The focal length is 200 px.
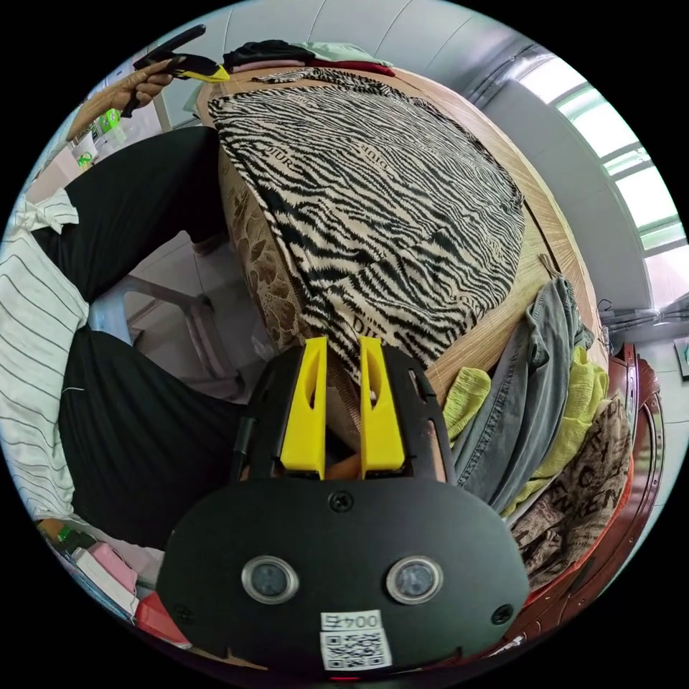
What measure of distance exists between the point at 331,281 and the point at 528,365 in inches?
10.39

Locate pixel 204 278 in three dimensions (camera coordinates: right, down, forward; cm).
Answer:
(-58.3, -29.8, 67.6)

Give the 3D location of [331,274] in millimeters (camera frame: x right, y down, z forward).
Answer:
(-14, -72, 181)

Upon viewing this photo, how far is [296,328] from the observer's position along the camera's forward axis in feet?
0.581

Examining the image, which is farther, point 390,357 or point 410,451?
point 390,357

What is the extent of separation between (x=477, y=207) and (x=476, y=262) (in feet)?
0.470

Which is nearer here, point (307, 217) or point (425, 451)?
point (425, 451)

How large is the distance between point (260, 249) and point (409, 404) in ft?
0.659

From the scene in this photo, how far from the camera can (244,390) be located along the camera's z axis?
675mm

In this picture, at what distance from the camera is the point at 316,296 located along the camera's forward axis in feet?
0.554

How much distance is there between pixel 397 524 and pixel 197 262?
100.1cm

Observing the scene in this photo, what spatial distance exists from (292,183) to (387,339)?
204mm

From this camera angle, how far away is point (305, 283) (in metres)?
0.170

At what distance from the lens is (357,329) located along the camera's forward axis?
177 mm

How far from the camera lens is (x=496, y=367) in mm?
246

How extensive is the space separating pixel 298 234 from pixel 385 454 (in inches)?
7.66

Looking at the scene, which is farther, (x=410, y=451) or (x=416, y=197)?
(x=416, y=197)

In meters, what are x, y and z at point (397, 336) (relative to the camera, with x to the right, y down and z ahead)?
(0.047, -0.015, 0.186)

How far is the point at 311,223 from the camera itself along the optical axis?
17.9 centimetres

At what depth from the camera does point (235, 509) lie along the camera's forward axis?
0.133 ft

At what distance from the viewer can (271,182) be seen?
16.7cm

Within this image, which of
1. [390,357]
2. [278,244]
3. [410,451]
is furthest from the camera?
[278,244]

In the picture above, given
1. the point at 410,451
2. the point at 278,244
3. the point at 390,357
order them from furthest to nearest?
the point at 278,244 > the point at 390,357 > the point at 410,451
